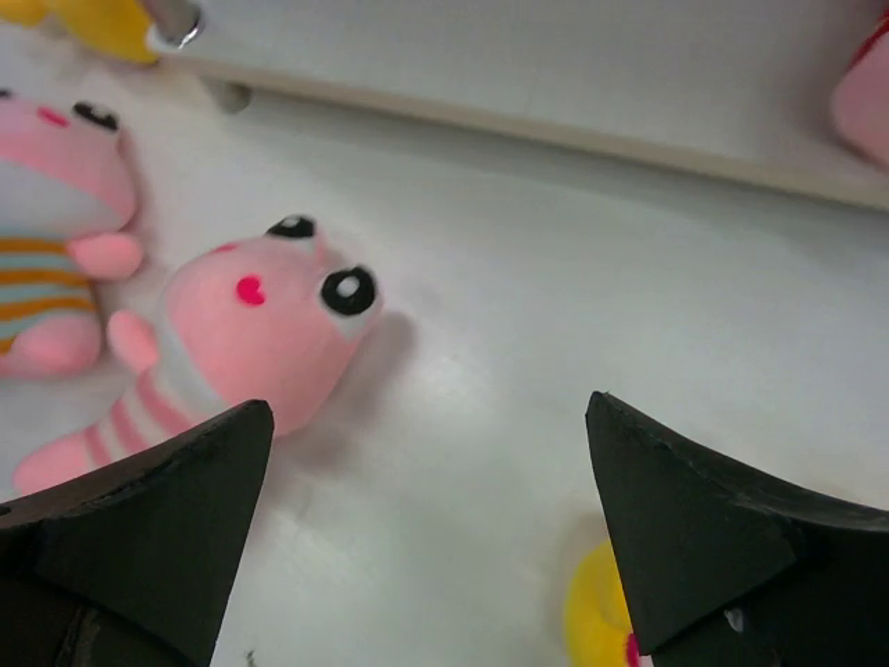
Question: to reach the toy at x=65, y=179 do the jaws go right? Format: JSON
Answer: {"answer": false}

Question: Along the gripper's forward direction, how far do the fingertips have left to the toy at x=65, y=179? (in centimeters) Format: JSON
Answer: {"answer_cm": 18.5}

